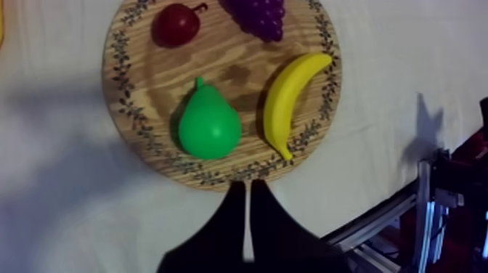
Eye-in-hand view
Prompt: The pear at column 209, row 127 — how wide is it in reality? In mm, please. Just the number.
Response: 68

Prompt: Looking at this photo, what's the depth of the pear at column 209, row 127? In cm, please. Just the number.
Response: 30.0

